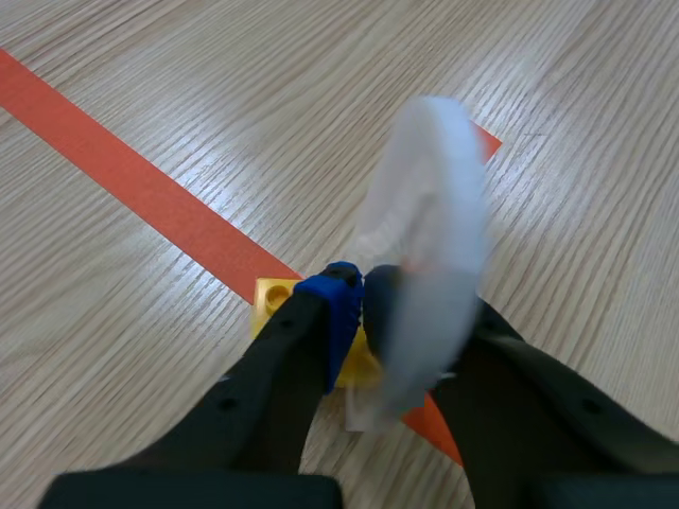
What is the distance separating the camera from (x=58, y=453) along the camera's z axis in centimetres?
12.7

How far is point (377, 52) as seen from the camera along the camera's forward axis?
20.9 centimetres

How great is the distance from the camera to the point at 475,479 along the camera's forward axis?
0.11 metres

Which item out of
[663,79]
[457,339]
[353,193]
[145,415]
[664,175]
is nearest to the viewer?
[457,339]

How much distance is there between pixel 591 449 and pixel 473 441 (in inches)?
1.71

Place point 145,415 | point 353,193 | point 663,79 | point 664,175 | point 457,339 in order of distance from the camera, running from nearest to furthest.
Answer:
point 457,339 < point 145,415 < point 353,193 < point 664,175 < point 663,79

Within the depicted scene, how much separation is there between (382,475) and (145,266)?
0.11 metres

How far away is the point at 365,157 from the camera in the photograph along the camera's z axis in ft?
0.60

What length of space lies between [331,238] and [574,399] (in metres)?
0.10

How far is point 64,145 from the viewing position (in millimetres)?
168

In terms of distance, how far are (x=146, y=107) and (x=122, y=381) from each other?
116 millimetres

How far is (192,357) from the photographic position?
143mm

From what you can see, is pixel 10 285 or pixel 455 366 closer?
pixel 455 366

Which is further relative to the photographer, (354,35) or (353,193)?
(354,35)

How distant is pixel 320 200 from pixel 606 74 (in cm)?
17.6

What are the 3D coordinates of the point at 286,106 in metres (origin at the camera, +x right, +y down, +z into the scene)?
(-0.026, -0.071, 0.189)

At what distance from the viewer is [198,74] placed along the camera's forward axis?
7.49 inches

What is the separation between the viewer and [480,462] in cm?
10.8

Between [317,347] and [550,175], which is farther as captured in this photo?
[550,175]

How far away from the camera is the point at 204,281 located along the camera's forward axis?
0.15 metres

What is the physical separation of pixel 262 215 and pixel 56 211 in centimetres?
7.7

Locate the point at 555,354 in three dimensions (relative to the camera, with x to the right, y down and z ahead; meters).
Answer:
(0.081, 0.035, 0.158)

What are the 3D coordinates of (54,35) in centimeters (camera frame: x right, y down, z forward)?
(-13.2, -10.5, 18.9)
